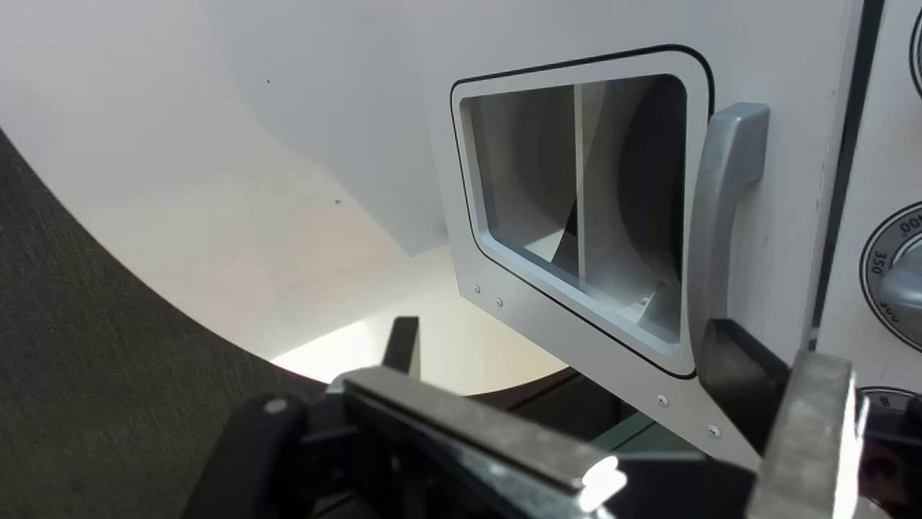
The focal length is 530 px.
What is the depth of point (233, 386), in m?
1.250
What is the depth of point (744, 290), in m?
0.231
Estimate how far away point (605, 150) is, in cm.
32.4
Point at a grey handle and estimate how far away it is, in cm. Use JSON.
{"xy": [731, 166], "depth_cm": 19.4}
